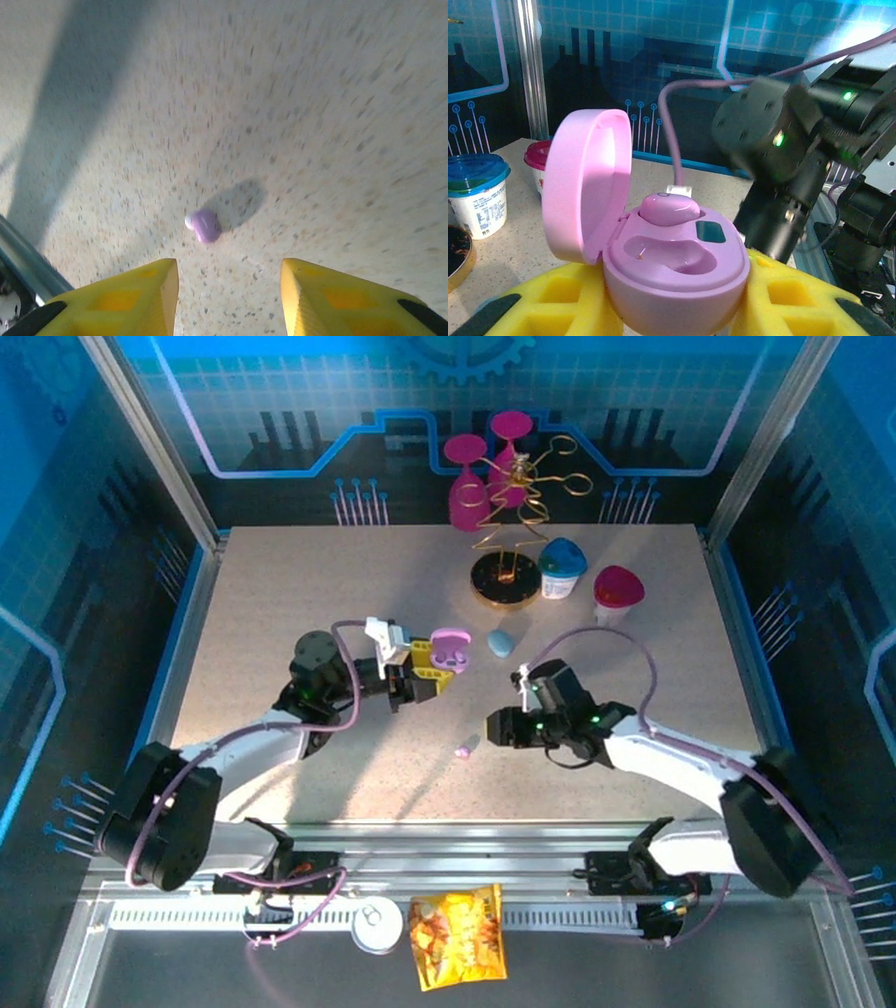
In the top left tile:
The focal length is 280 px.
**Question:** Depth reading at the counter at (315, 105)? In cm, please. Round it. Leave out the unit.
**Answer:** 14

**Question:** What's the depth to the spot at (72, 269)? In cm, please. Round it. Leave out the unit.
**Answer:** 27

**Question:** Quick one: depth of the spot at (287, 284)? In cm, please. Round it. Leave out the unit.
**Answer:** 8

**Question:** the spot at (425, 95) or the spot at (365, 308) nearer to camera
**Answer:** spot at (365, 308)

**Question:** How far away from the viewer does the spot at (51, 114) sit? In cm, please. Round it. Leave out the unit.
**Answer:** 30

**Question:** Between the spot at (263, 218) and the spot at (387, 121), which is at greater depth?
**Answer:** spot at (263, 218)

